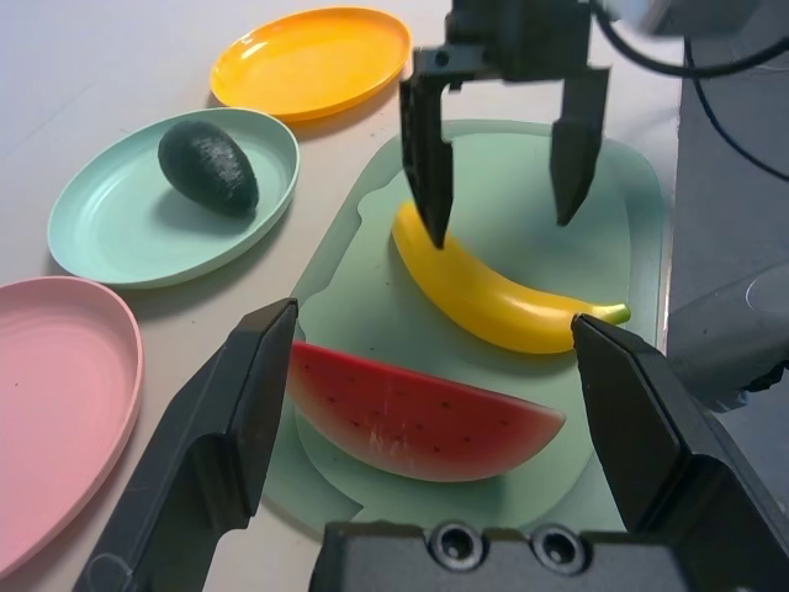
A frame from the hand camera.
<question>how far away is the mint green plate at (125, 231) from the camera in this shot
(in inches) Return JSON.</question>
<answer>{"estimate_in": 14.1}</answer>
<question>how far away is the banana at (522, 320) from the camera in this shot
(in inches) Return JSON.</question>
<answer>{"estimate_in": 9.3}</answer>
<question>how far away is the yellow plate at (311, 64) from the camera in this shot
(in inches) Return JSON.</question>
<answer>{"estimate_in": 18.9}</answer>
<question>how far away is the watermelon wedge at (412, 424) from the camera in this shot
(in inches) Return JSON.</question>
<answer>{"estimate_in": 7.6}</answer>
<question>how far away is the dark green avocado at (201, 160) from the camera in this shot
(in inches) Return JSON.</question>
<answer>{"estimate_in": 12.9}</answer>
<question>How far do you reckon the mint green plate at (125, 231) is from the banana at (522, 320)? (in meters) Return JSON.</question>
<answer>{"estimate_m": 0.294}</answer>
